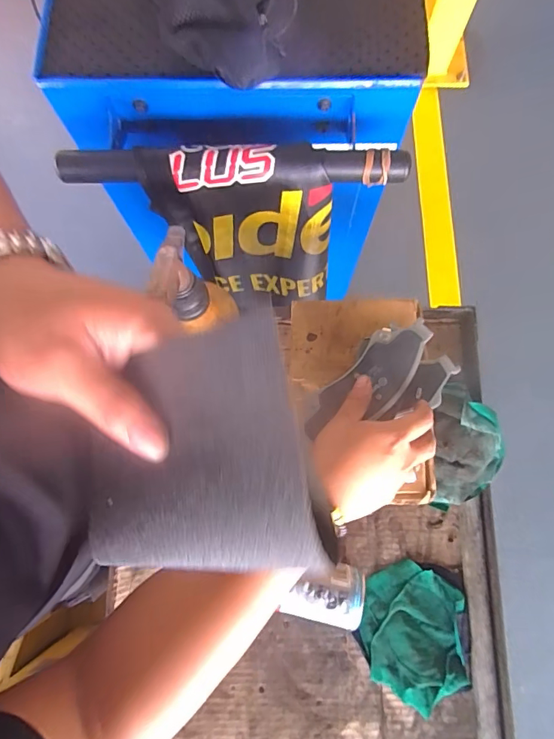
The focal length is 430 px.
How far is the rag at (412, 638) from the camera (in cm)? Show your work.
Edge pixels: (415, 562), (415, 711)
Physical size ≈ 17.6 cm
Size in pixels = 711 − 562 = 149 px
Distance = focal length × physical size / size in pixels = 430 × 17.6 / 149 = 50.8 cm
